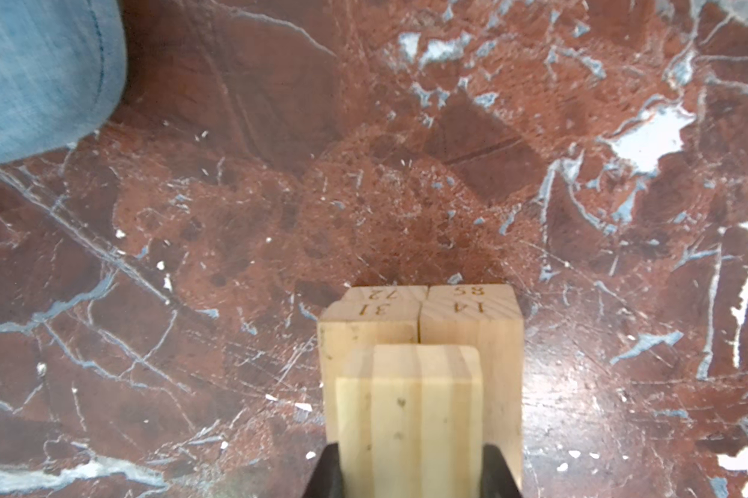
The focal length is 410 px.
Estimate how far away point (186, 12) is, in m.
0.12
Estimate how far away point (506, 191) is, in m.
0.12
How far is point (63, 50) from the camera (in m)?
0.09
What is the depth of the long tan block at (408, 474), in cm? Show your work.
Physical span ~ 2.7 cm
Endpoints: (343, 474), (480, 474)
Apparent span = 480 - 343 = 137 px
Distance = focal length * physical span / apparent span = 410 * 2.7 / 137 = 8.1 cm
